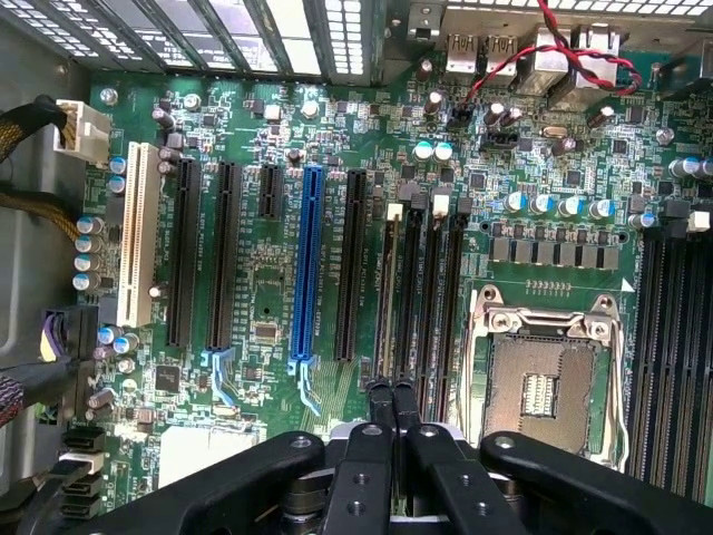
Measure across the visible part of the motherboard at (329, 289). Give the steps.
Physical size ≈ 27.2 cm
Edges: (83, 291), (638, 287)
Apparent size = √((638 − 83)² + (291 − 287)²) = 555 px
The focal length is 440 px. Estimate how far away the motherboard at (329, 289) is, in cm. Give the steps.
Depth = focal length × physical size / apparent size = 440 × 27.2 / 555 = 21.6 cm
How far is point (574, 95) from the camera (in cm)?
19.0
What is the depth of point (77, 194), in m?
0.21
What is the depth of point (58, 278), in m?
0.21
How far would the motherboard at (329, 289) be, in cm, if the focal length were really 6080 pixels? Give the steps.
Depth = focal length × physical size / apparent size = 6080 × 27.2 / 555 = 298.0 cm
